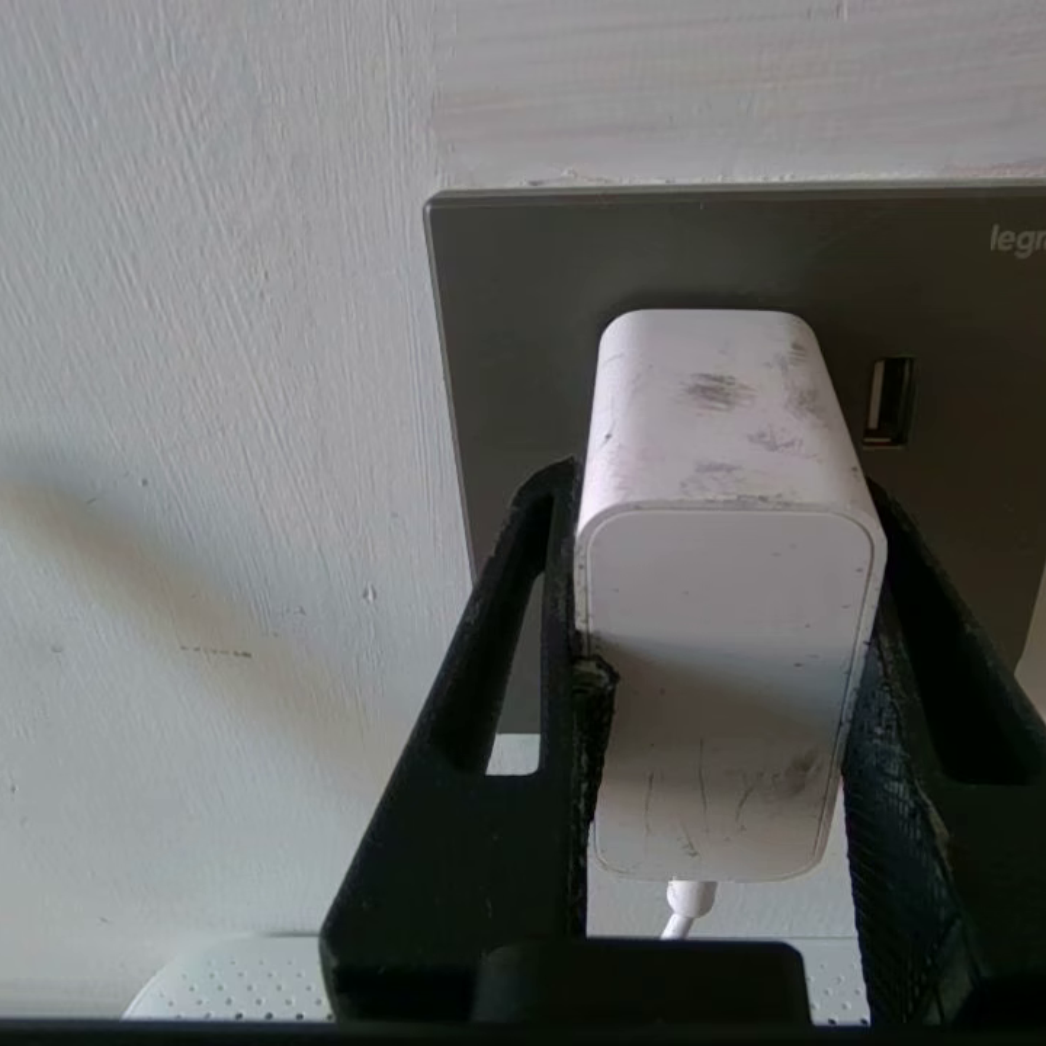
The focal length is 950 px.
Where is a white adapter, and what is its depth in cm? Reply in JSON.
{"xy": [728, 610], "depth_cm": 8.6}
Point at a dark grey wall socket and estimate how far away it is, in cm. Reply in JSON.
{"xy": [997, 379], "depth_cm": 11.5}
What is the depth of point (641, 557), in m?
0.084
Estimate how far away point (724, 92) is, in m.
0.113
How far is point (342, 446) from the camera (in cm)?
13.6
